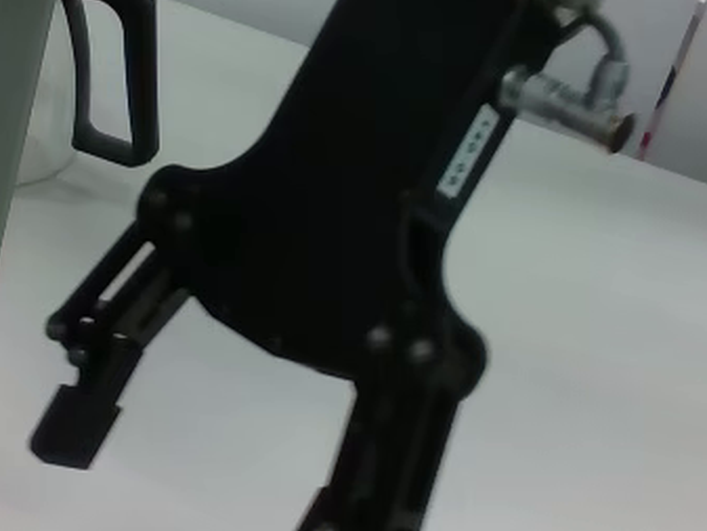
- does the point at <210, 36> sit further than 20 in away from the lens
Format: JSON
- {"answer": true}
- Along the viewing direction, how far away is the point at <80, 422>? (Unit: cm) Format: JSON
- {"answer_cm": 31.0}
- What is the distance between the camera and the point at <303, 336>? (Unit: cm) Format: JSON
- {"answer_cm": 27.3}
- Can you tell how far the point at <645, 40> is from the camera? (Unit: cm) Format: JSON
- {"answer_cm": 89.9}
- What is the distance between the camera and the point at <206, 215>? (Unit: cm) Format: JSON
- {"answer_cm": 28.4}
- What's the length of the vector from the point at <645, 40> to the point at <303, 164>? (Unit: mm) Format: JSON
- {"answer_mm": 670}
